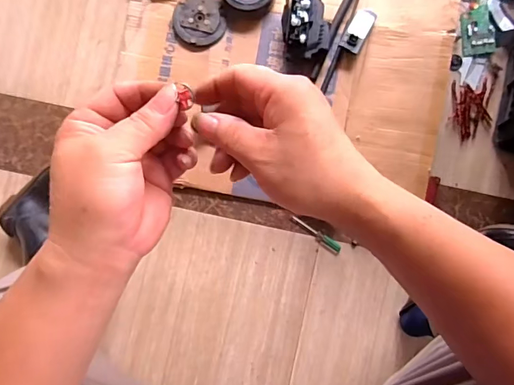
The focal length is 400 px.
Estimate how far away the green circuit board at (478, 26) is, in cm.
76.8
